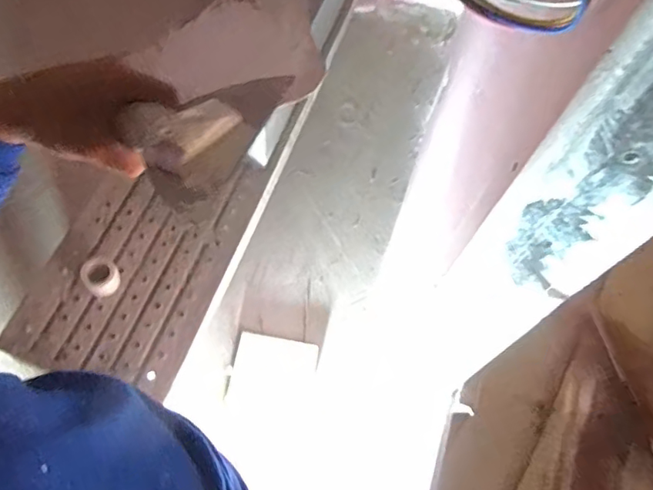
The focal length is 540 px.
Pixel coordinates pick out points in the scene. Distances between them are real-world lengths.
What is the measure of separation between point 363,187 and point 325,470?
0.938m

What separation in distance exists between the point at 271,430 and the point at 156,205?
0.654 m

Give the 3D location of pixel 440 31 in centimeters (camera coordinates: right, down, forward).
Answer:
(46.4, -87.8, 223.5)

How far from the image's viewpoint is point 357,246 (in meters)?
1.762

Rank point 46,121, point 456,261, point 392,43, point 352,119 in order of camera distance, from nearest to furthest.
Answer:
point 46,121
point 456,261
point 352,119
point 392,43

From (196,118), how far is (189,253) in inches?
38.02

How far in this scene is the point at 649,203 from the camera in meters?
0.351

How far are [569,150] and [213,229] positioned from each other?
107.2 centimetres

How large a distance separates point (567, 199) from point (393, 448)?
3.638 ft

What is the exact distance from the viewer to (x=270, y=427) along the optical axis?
4.600 ft

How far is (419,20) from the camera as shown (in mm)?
2275

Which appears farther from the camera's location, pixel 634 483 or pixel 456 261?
pixel 456 261

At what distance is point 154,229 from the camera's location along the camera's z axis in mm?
1306

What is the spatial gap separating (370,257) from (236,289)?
0.448 metres

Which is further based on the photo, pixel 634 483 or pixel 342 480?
pixel 342 480

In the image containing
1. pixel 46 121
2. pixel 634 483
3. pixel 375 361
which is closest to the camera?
pixel 634 483

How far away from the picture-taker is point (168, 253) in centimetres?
128.3

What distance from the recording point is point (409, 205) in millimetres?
1817

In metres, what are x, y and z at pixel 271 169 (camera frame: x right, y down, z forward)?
(-0.150, -0.204, 1.447)

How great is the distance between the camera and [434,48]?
218.9cm

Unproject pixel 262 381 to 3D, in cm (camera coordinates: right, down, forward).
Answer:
(-17.7, 38.0, 148.3)

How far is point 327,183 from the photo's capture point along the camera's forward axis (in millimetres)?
1831
